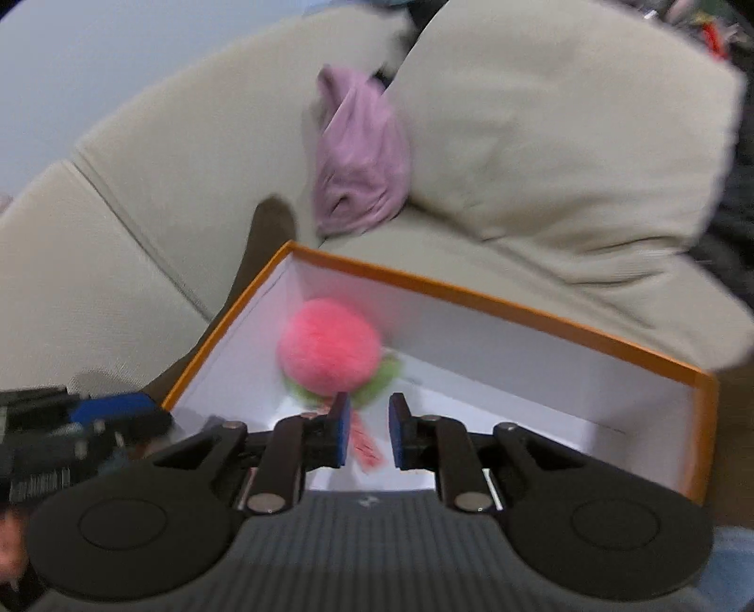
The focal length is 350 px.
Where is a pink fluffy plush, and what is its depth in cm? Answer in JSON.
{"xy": [328, 349], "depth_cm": 26.4}
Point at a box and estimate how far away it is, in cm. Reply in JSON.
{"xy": [483, 360], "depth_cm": 24.5}
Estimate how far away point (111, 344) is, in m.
0.308
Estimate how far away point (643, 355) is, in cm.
14.8
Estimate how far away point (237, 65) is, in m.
0.362
